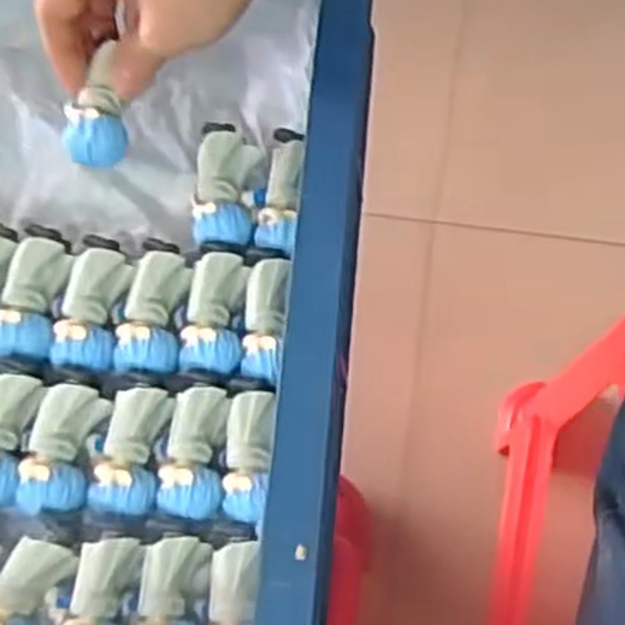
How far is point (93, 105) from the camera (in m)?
0.40
